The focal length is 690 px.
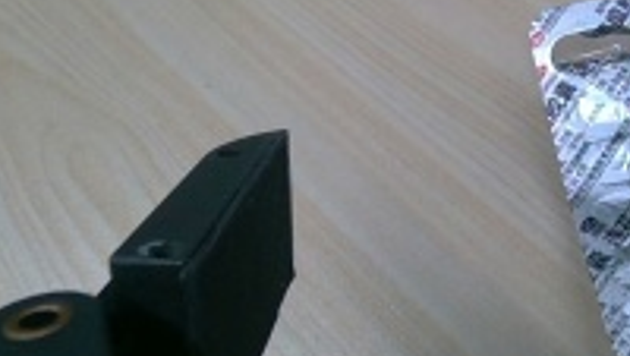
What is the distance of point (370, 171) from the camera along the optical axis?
0.562 ft

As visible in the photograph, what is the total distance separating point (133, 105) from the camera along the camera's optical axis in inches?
8.15

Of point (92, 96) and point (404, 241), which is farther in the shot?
point (92, 96)

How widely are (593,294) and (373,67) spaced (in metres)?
0.084

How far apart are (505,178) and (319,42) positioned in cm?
7.0

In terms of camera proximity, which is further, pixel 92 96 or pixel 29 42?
pixel 29 42

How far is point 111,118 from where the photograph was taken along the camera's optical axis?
0.207 metres

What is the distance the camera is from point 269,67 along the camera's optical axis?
7.80 inches

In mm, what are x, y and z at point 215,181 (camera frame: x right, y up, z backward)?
(-11, 0, -85)

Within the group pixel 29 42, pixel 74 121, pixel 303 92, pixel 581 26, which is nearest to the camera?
pixel 581 26

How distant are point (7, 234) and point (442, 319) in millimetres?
119

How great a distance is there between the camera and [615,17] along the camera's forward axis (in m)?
0.147

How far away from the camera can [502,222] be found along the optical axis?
15.4 centimetres

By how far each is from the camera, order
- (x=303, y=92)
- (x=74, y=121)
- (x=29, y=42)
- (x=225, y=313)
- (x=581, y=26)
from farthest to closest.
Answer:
(x=29, y=42), (x=74, y=121), (x=303, y=92), (x=581, y=26), (x=225, y=313)

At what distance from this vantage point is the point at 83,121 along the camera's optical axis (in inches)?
8.26

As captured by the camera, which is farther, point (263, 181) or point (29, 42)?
point (29, 42)

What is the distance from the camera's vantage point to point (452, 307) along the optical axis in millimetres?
149

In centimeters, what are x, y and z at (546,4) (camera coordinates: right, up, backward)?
(6.3, 4.7, -17.8)

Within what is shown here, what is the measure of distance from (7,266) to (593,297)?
146 mm

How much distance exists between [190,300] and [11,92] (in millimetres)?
179

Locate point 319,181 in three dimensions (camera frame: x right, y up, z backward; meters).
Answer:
(0.002, -0.001, -0.175)

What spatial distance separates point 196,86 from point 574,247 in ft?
0.376

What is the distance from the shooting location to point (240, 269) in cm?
8.1
